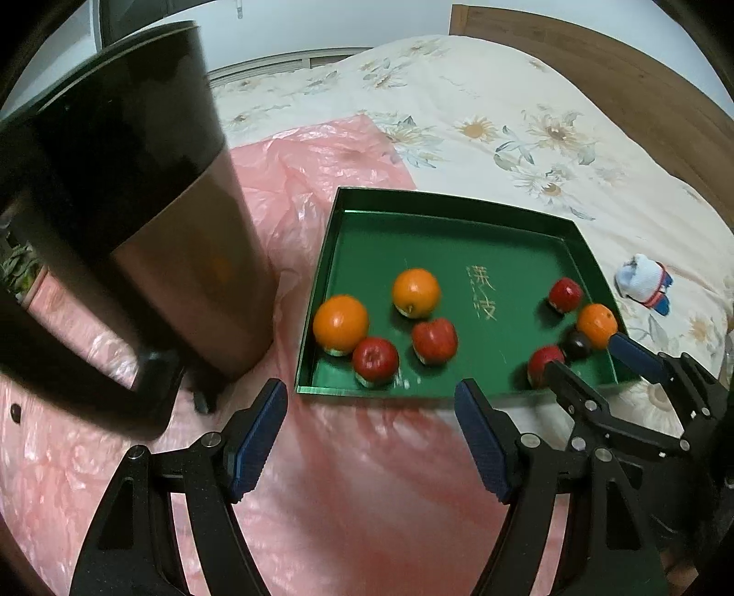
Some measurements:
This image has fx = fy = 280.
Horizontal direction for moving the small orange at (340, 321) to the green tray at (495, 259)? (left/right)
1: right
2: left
1
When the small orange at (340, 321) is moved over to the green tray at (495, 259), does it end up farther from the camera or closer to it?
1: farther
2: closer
1
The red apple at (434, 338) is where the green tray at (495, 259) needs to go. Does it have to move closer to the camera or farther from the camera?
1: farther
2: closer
2
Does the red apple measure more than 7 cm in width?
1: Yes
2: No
2
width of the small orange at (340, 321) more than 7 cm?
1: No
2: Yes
1
